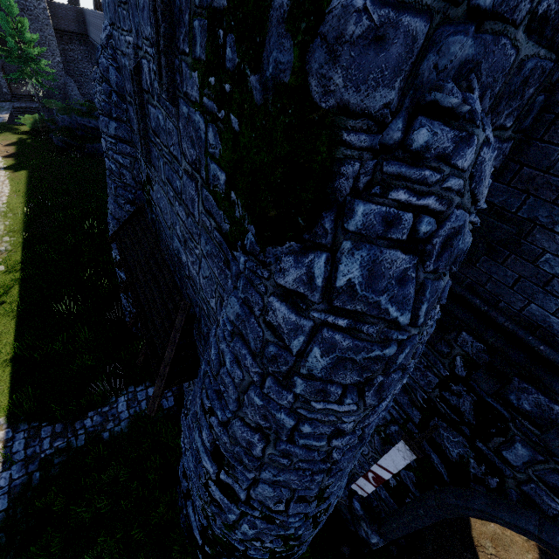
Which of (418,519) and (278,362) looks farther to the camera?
(418,519)

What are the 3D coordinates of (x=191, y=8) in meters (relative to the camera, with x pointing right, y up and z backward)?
(-0.89, 2.75, -2.83)

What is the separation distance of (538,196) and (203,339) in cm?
561

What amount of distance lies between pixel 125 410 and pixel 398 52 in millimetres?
11805

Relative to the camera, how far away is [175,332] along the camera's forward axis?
5406 millimetres

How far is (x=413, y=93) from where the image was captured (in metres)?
1.87

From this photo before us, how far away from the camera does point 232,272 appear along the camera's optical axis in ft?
11.0

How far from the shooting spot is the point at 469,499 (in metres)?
4.91

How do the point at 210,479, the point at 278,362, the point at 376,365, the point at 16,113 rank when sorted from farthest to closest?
the point at 16,113 → the point at 210,479 → the point at 278,362 → the point at 376,365

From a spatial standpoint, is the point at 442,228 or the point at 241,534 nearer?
the point at 442,228

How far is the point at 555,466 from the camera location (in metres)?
3.85

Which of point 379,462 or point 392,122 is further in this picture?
point 379,462

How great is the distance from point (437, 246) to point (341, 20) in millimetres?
1598

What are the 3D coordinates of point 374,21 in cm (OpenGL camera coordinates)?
(51, 139, -151)

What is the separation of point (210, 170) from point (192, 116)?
2.55 ft

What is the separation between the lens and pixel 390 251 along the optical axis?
2.12 meters

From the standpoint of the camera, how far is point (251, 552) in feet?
17.4

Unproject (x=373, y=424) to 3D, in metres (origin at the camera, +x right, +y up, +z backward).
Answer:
(1.26, -1.96, -3.76)

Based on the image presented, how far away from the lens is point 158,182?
20.2 feet

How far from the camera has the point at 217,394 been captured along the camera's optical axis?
170 inches

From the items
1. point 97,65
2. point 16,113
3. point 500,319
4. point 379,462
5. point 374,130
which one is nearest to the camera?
point 374,130

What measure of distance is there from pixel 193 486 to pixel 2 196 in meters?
22.5

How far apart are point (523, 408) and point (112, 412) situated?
11244 millimetres
